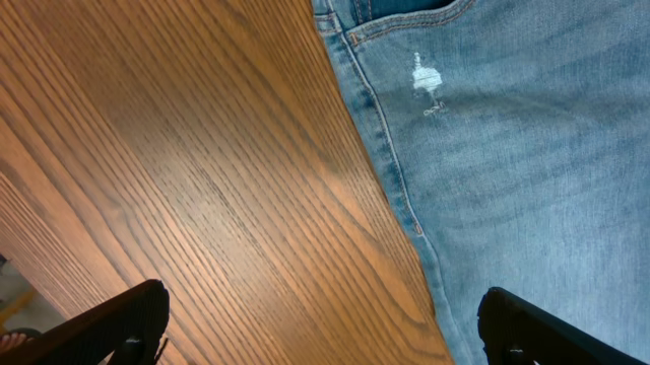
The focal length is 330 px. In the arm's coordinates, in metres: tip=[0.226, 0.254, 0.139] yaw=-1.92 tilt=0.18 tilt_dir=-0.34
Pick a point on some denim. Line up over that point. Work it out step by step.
Denim: at (495, 87)
Spot straight below the gripper: (325, 173)
Error right in the picture ≈ 0.110 m
Error up in the picture ≈ 0.061 m
Picture right, in the arm's axes = (cos(yaw), sin(yaw)) = (cos(-1.92), sin(-1.92)) = (-0.342, -0.940)
Picture up, in the arm's axes = (-sin(yaw), cos(yaw)) = (0.940, -0.342)
Move = error right × picture right + error up × picture up = 0.110 × (-0.342, -0.940) + 0.061 × (0.940, -0.342) = (0.020, -0.124) m
Target = tip + move = (0.226, 0.254) + (0.020, -0.124) = (0.246, 0.130) m
Length of the move = √(0.020² + (-0.124)²) = 0.126 m
Lined up to begin with (within 0.02 m)? 0.126 ≥ 0.02, so no
